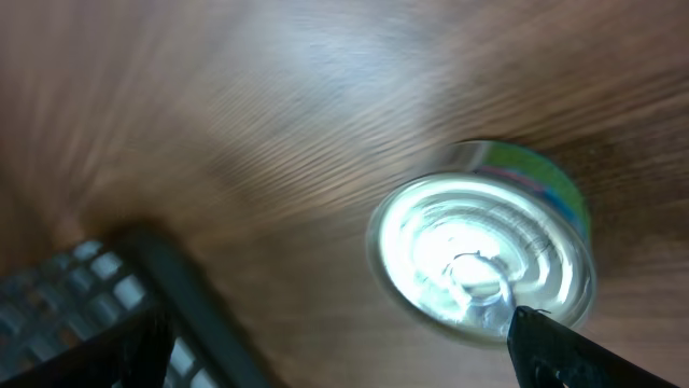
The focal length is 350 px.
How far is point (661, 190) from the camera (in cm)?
11.0
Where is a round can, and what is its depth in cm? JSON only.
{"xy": [479, 235], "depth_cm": 11.2}
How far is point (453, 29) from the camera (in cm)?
12.0
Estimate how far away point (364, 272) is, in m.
0.202
